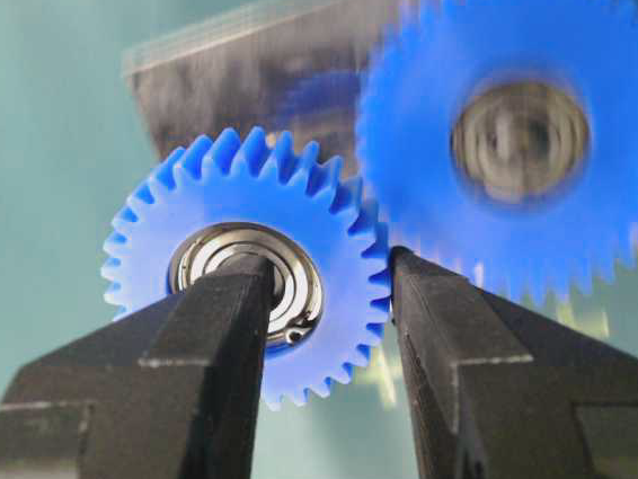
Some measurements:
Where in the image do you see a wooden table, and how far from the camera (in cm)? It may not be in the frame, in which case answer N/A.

N/A

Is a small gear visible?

yes

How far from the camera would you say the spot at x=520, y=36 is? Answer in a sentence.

That's 17.6 cm.

